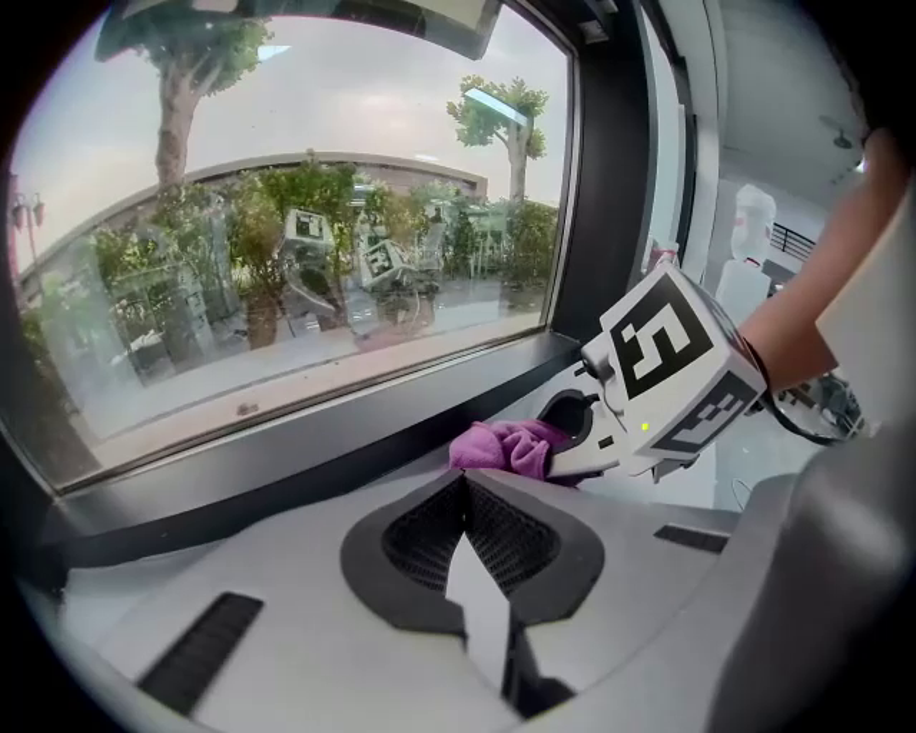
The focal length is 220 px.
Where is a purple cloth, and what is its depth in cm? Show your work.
Pixel: (520, 447)
Opposite edges: (455, 438), (549, 451)
Size in pixels = sqrt((549 - 455)^2 + (451 - 438)^2) = 95 px
True size: about 7.9 cm
Distance from the camera = focal length * true size / size in pixels = 220 * 7.9 / 95 = 18.3 cm
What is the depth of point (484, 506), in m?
0.084
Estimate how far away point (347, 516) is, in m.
0.153
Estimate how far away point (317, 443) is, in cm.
15.7
